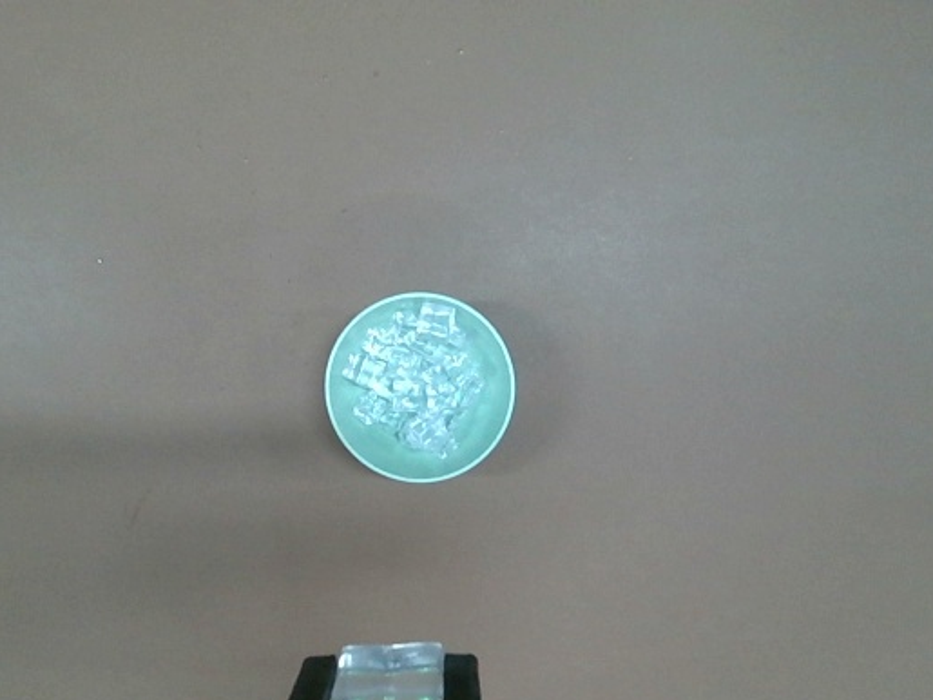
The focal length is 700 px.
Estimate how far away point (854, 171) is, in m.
0.51
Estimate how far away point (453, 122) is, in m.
0.52
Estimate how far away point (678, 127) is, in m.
0.51
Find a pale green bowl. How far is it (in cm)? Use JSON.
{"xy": [372, 445], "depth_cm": 52.9}
